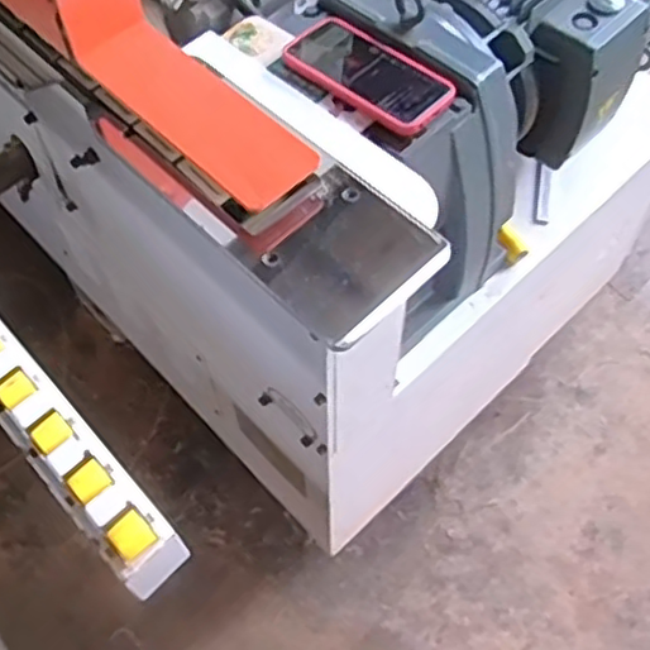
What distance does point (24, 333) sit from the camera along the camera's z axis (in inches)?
62.69

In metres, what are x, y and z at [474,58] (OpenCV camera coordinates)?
(0.147, -0.265, 0.781)

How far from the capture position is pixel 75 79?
74.5 centimetres

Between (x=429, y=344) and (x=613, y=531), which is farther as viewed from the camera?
(x=613, y=531)

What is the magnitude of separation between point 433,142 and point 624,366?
110.3cm

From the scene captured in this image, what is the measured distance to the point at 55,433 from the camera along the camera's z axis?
58.1 cm

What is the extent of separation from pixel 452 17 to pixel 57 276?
1.053m

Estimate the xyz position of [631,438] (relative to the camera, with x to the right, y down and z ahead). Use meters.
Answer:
(0.601, 0.219, 1.628)

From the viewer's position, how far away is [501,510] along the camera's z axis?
1495mm

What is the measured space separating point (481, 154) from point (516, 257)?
22.4cm

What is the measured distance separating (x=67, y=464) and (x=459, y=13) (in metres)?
0.590

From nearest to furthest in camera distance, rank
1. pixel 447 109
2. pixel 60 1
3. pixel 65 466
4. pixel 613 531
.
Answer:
pixel 65 466 → pixel 60 1 → pixel 447 109 → pixel 613 531

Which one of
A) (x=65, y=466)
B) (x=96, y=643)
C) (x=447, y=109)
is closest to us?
(x=65, y=466)

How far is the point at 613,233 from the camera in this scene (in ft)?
4.380

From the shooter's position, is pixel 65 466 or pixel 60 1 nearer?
pixel 65 466

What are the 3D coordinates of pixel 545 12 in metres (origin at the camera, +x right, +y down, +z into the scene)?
(0.230, -0.330, 0.830)

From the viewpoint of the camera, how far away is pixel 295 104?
75.1 centimetres

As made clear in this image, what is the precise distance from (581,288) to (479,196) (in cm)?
62.6

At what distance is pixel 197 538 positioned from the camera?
1.411m

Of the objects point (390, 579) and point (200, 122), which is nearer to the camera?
point (200, 122)

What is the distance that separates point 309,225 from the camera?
2.180ft

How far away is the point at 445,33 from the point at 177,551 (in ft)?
1.819

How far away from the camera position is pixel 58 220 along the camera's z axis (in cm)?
122.9
